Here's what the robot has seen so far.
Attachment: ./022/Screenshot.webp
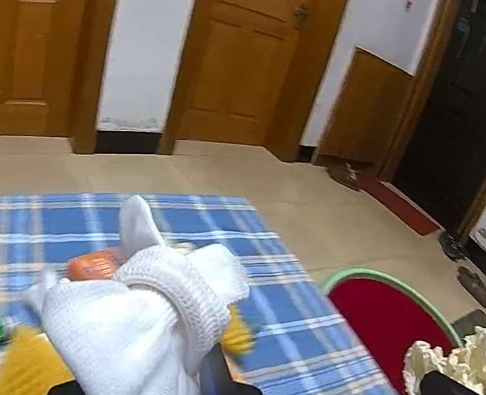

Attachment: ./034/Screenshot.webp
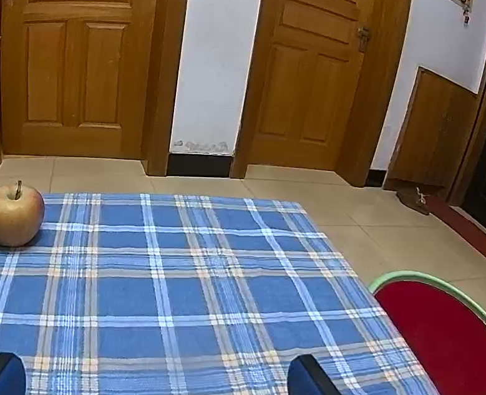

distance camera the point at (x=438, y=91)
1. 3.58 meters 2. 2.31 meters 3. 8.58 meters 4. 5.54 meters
2
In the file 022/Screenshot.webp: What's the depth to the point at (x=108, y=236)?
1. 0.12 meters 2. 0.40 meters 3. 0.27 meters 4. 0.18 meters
2
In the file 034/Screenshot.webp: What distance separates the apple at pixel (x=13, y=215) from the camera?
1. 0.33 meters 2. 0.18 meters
1
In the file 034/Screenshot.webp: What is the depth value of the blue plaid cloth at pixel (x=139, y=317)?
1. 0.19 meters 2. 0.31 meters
2
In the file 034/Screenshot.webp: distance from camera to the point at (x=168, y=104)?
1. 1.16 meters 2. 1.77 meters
2
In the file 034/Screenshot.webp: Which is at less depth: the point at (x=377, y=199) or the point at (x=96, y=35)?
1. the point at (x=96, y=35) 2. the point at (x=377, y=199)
1
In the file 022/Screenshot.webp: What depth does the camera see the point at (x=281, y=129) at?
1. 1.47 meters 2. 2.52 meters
2
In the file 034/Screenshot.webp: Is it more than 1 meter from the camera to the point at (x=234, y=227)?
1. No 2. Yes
1
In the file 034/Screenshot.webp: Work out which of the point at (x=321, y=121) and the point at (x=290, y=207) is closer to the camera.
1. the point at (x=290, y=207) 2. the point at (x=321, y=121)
1
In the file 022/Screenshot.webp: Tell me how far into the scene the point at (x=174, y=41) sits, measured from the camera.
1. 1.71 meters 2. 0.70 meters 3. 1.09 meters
1
